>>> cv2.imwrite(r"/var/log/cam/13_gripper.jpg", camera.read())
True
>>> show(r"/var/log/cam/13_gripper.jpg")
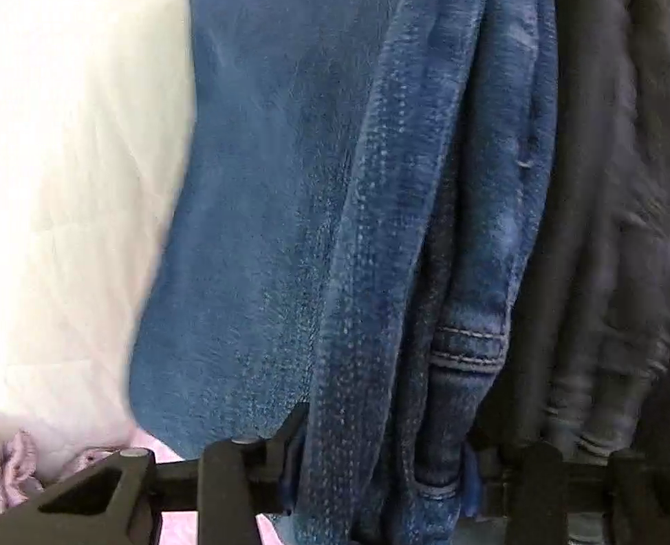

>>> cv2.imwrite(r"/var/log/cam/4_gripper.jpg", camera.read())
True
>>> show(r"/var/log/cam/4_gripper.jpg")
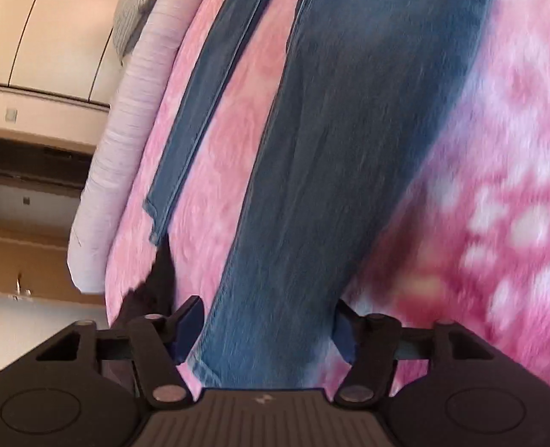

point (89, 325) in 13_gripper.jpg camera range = 529mm
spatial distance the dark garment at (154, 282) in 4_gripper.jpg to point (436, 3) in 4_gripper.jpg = 461mm
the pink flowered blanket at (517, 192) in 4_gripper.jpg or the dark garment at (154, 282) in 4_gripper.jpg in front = The pink flowered blanket
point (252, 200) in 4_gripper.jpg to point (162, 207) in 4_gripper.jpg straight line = 294mm
